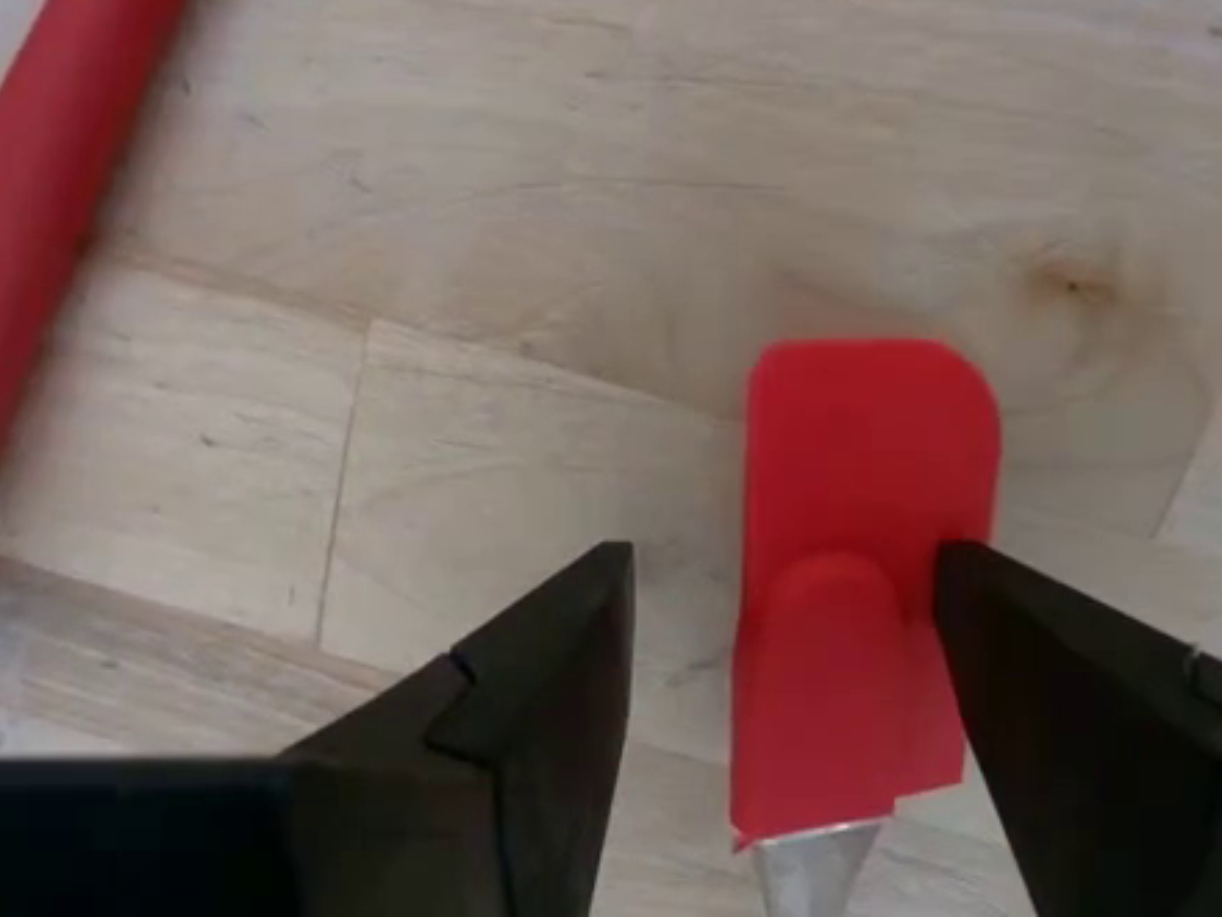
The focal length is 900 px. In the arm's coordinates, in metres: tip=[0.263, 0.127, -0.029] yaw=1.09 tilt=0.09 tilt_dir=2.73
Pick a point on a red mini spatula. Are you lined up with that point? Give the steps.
Red mini spatula: pixel (876, 443)
Going straight down, the gripper lands at: (784, 574)
Error right in the image ≈ 0.008 m
Error up in the image ≈ 0.020 m
Image right, in the arm's axes = (cos(yaw), sin(yaw)) = (cos(1.09), sin(1.09)) = (0.462, 0.887)
Image up, in the arm's axes = (-sin(yaw), cos(yaw)) = (-0.887, 0.462)
Move = error right × image right + error up × image up = 0.008 × (0.462, 0.887) + 0.020 × (-0.887, 0.462) = (-0.014, 0.016) m
New position = tip + move = (0.263, 0.127) + (-0.014, 0.016) = (0.249, 0.143) m
Distance to move = √((-0.014)² + 0.016²) = 0.021 m
Lined up (within 0.02 m)? 0.021 ≥ 0.02, so no
